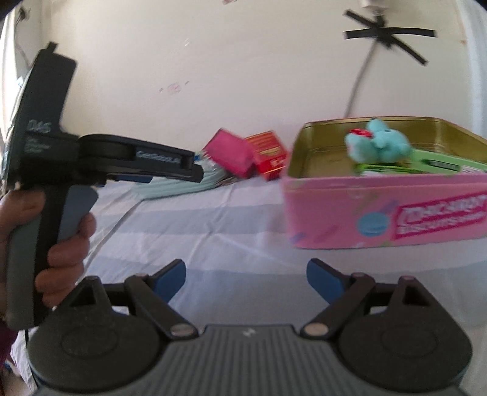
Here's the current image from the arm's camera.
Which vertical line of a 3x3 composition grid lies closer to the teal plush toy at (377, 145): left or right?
right

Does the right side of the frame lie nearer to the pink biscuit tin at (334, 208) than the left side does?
yes

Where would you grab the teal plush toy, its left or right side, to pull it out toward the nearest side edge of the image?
right

